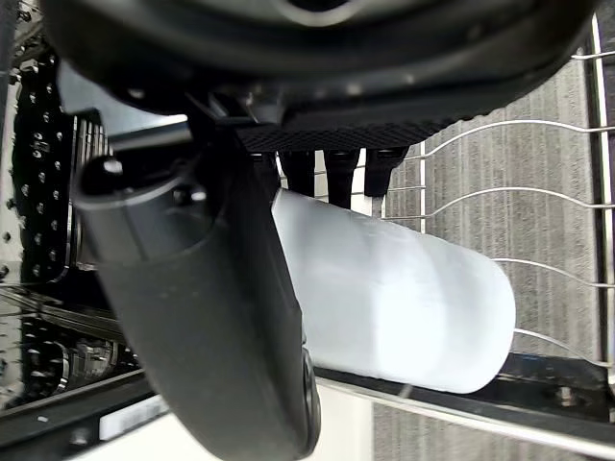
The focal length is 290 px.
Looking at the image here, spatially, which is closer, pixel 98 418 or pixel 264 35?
pixel 264 35

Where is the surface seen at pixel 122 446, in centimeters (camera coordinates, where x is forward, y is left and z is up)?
(19.2, 12.6, -13.9)

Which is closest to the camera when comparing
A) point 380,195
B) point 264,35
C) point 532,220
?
point 264,35

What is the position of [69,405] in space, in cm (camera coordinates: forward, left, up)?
(17.6, 14.8, -10.3)

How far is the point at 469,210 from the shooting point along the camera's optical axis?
56.1cm

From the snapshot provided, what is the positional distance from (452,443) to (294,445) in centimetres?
64.2

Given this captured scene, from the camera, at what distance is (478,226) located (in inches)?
21.77

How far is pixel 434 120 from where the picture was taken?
6.4cm

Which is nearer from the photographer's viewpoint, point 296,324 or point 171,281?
point 171,281

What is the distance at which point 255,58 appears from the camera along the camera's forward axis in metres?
0.04

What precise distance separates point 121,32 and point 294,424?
0.272ft

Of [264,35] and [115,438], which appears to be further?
[115,438]

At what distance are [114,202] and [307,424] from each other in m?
0.07

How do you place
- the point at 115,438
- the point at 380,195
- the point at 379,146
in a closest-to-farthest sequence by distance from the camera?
1. the point at 379,146
2. the point at 380,195
3. the point at 115,438

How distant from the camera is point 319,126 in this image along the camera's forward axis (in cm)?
6.2

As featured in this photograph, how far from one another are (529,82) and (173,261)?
0.06m

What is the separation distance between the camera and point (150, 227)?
0.132 ft

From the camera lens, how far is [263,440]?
68 millimetres

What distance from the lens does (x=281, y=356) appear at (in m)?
0.06

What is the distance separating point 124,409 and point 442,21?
261mm

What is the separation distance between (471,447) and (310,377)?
63.8 cm

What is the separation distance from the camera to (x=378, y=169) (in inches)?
5.22

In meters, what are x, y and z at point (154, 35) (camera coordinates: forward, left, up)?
(0.039, 0.021, 0.027)
